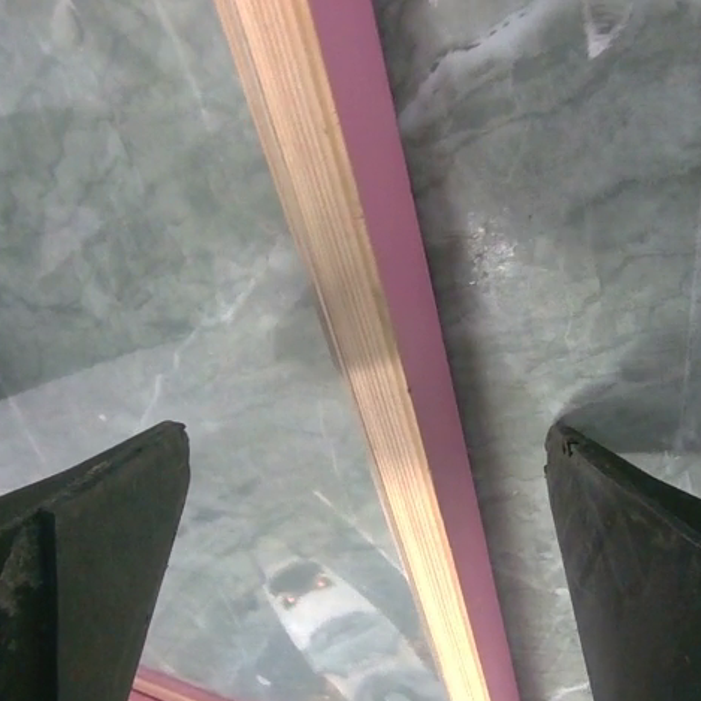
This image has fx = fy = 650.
How far ahead, along the approach direction, is the glossy pane seen at (20, 239) from the gripper fingers? Reply in plain English.
Answer: Counting only the direction the gripper points, the glossy pane seen at (20, 239) is ahead of the jaw tips by 0.062 meters.
Determine the left-right offset of the glossy pane seen at (20, 239) from the fingertips. Reply in plain English.
Answer: The side offset from the fingertips to the glossy pane seen at (20, 239) works out to 0.100 meters left.
